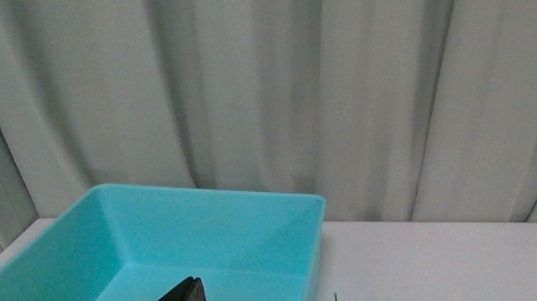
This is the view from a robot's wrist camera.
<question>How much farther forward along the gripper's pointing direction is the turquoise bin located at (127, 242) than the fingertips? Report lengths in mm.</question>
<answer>roughly 300 mm</answer>
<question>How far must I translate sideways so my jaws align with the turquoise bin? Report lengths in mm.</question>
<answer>231 mm left</answer>
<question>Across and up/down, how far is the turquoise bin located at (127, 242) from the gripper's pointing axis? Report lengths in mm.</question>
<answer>231 mm left and 214 mm down</answer>
